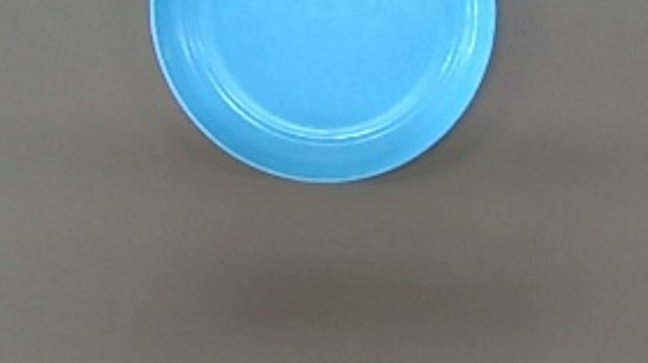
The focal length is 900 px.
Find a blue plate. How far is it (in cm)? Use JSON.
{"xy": [322, 5], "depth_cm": 52.7}
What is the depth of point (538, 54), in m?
0.54
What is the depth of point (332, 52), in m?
0.53
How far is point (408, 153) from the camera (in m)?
0.53
